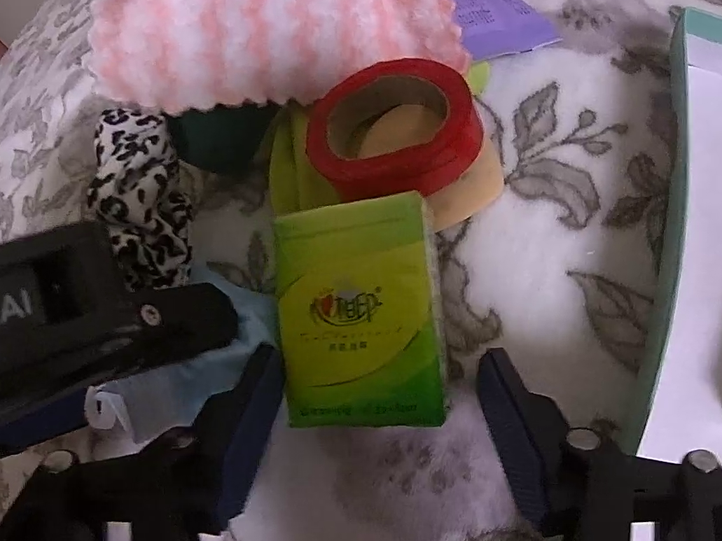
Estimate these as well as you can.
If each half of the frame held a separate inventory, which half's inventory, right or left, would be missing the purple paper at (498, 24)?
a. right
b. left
b
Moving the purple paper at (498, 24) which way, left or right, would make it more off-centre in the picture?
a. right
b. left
a
